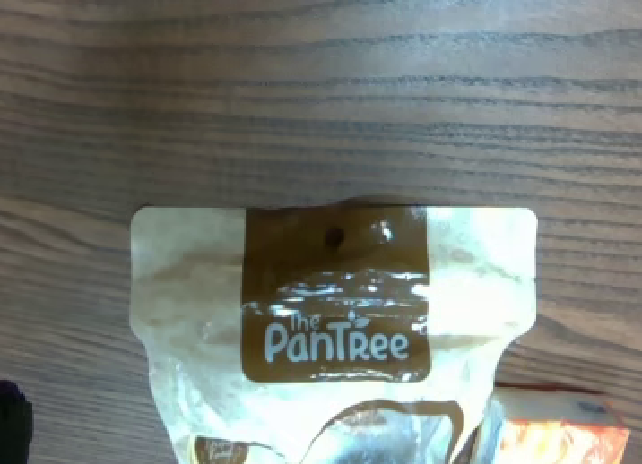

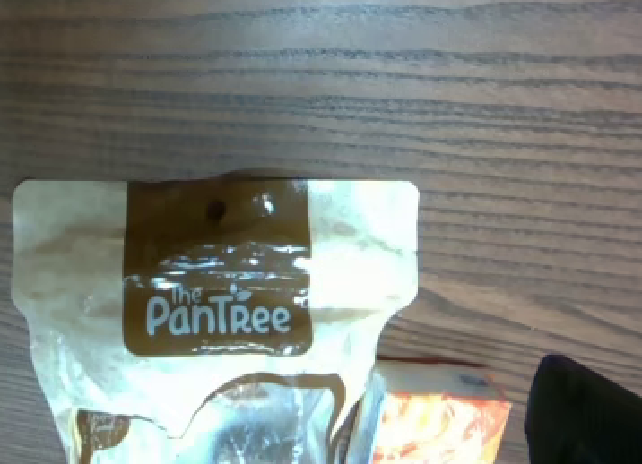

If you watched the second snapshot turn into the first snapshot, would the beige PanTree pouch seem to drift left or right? Right.
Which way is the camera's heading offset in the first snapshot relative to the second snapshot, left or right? Left.
